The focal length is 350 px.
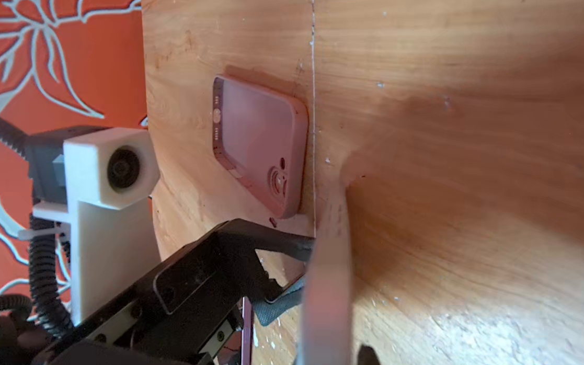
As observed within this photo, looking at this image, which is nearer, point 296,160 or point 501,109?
point 501,109

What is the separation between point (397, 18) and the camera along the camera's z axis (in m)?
0.143

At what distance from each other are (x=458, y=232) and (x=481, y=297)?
2.3cm

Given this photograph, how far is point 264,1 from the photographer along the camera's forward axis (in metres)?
0.245

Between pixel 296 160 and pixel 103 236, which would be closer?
pixel 103 236

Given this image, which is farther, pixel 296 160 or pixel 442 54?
pixel 296 160

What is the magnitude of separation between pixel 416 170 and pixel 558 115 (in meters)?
0.057

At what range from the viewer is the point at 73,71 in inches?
25.93

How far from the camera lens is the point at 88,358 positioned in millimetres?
143

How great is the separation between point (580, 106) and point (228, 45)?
27.5 centimetres

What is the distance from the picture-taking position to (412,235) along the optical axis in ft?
0.491

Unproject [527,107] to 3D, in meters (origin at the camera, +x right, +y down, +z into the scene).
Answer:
(0.075, -0.022, 0.101)

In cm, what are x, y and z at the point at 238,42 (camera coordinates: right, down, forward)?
(-4.1, -10.8, 29.0)

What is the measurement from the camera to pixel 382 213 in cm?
16.5

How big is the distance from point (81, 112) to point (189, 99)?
0.351 meters

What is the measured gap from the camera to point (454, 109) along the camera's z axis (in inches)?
4.88

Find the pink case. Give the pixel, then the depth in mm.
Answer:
(261,149), 272 mm

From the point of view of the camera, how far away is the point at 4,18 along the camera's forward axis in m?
0.597
